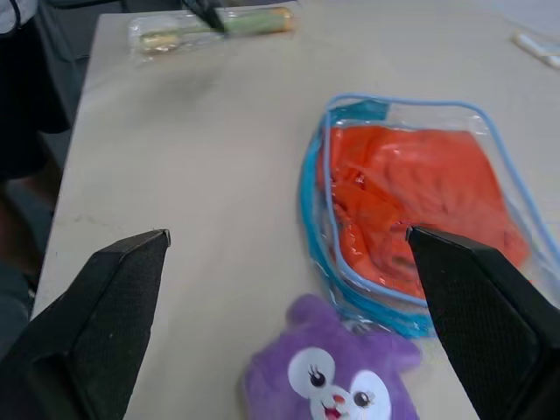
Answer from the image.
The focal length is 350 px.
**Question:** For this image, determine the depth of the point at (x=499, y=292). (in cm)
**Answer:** 6.4 cm from the camera.

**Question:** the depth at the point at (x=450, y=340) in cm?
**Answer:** 8.0 cm from the camera.

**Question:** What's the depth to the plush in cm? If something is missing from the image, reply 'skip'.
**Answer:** The depth is 16.7 cm.

